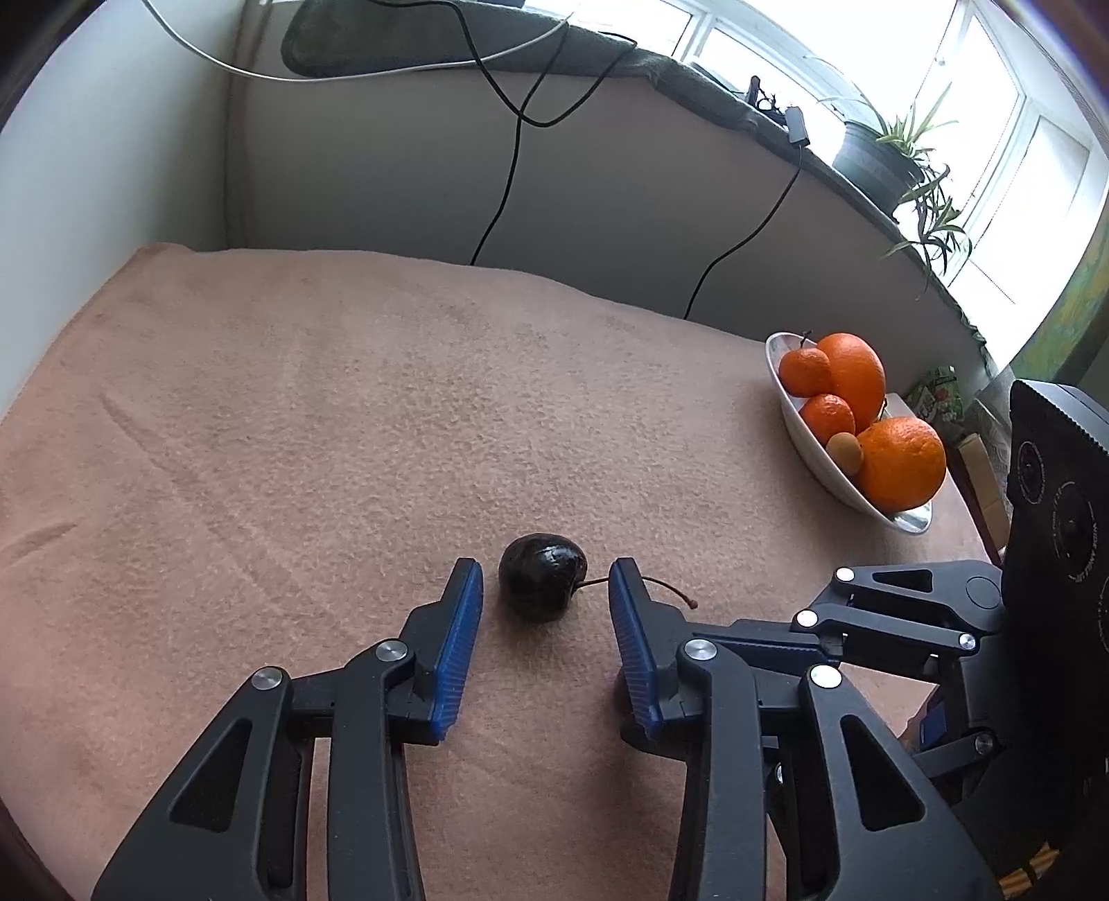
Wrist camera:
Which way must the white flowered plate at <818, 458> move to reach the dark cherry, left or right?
Left.
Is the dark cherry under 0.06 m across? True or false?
True.
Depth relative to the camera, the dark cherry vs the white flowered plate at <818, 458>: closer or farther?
Closer.
